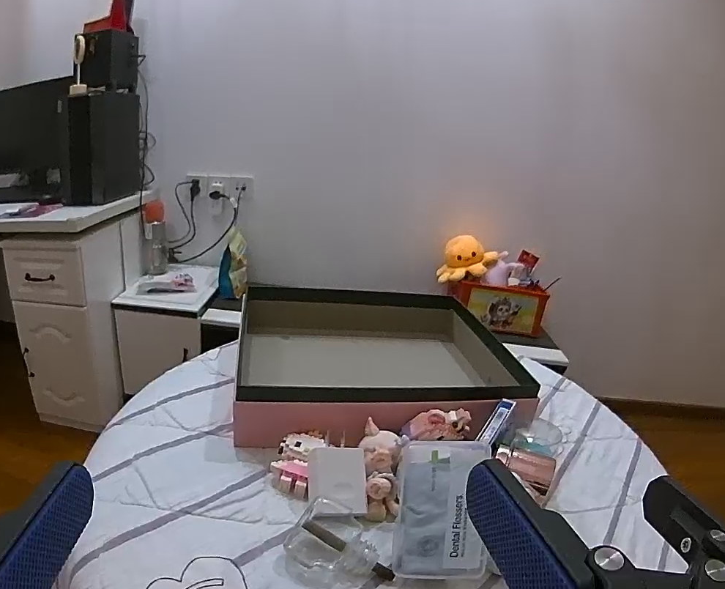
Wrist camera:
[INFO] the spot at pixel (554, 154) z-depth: 151 cm.
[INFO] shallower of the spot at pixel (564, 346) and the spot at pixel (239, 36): The spot at pixel (239, 36).
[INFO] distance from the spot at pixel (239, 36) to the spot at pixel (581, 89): 124 cm.
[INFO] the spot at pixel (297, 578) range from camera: 23 cm.
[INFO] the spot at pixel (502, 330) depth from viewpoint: 148 cm.
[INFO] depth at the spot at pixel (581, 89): 142 cm.
